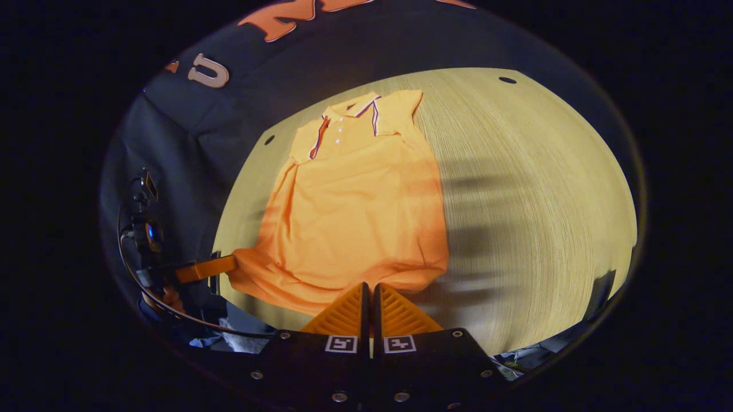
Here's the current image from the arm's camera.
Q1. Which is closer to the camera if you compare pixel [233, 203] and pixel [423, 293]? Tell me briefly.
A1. Out of pixel [233, 203] and pixel [423, 293], closest to the camera is pixel [423, 293].

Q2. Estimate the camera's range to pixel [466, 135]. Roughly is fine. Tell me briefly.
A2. From the lens, pixel [466, 135] is about 23cm away.

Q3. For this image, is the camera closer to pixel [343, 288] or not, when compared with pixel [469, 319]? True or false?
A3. False.

